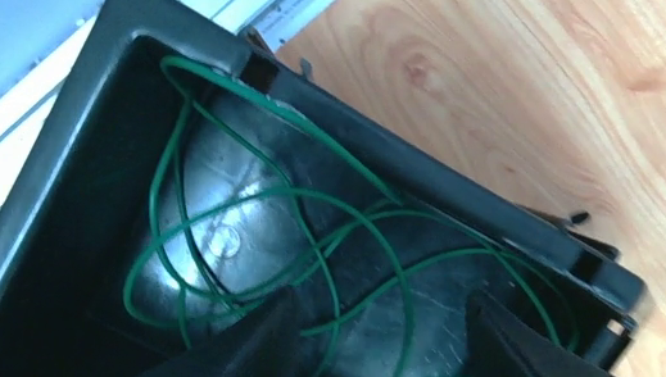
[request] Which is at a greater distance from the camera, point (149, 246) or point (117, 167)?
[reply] point (149, 246)
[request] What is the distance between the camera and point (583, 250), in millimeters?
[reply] 124 mm
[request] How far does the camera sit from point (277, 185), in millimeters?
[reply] 200 mm
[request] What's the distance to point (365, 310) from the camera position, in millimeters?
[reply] 203 mm
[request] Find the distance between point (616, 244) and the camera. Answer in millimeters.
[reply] 202 mm
